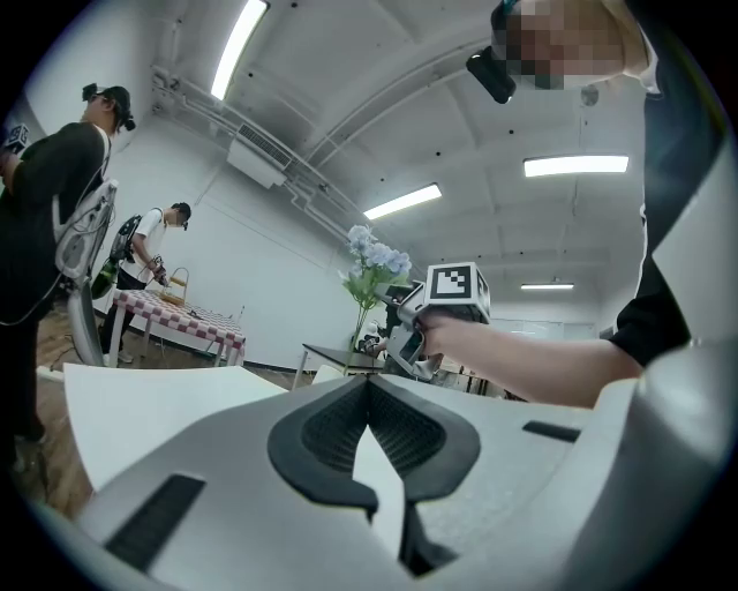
The spot at (219, 275) appears at a camera distance of 7.0 feet.
Out of the spot at (336, 132) and the spot at (496, 231), the one further from the camera is the spot at (496, 231).
The spot at (496, 206) lies at roughly 8.3 feet from the camera.
The range from the camera to the spot at (439, 339) is 0.7 feet.
From the lens, the spot at (290, 269) is about 9.8 feet away.
The range from the camera to the spot at (278, 142) is 5.3 feet.
